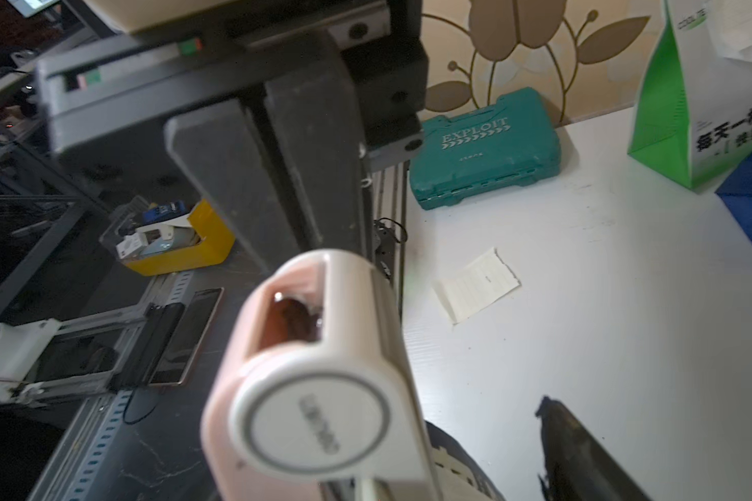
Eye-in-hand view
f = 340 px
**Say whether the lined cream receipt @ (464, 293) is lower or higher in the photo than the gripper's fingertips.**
Higher

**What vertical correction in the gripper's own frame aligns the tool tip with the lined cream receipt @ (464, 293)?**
7.8 inches down

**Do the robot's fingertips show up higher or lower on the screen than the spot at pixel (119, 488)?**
Higher

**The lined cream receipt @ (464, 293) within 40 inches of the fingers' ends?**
Yes

